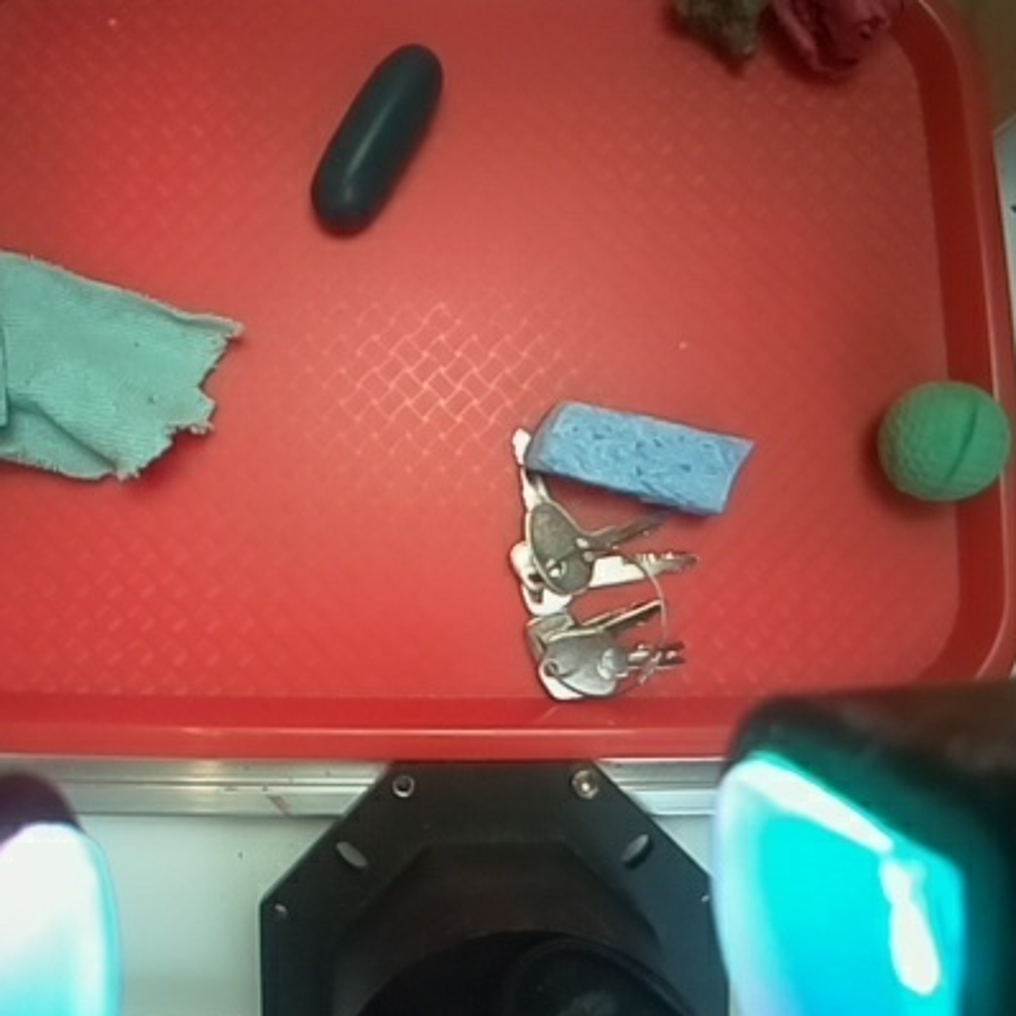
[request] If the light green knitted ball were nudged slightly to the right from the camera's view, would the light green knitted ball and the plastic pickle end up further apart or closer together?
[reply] further apart
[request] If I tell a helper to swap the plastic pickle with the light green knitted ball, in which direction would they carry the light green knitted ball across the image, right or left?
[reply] left
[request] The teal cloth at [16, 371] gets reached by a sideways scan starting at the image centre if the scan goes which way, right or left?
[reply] left
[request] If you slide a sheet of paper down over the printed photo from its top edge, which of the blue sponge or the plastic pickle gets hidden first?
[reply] the plastic pickle
